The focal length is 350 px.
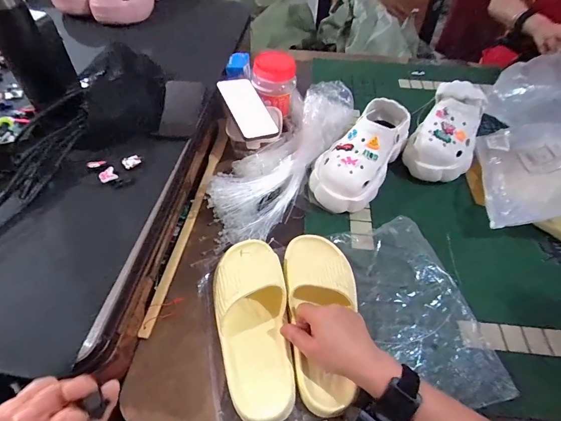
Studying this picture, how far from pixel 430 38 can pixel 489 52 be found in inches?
10.92

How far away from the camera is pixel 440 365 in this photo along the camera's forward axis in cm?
46.4

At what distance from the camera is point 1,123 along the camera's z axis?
22.17 inches

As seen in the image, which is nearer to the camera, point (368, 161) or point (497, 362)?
point (497, 362)

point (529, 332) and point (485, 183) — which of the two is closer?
point (529, 332)

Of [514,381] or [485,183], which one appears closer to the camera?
[514,381]

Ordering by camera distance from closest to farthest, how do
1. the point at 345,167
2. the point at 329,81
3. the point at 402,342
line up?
the point at 402,342 < the point at 345,167 < the point at 329,81

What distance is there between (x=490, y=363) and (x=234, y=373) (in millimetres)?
341

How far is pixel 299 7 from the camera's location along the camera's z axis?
120.8 cm

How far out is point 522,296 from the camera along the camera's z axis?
1.856ft

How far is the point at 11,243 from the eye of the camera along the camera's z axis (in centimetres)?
43.8

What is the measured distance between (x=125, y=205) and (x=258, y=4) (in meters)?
1.066

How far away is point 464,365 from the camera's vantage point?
1.519ft

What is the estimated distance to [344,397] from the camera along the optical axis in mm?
419

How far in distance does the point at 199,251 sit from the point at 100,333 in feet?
0.686

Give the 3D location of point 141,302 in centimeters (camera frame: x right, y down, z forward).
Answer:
(-19.8, 13.1, 49.2)

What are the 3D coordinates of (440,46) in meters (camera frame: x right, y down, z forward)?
(0.698, -0.717, 1.510)

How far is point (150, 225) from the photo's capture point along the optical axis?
19.02 inches

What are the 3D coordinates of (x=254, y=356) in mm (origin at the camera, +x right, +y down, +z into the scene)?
(-34, 192, 454)

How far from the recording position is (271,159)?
678 millimetres

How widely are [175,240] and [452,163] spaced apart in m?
0.531

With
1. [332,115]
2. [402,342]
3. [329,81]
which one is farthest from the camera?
[329,81]

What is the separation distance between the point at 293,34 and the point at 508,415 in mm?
1158
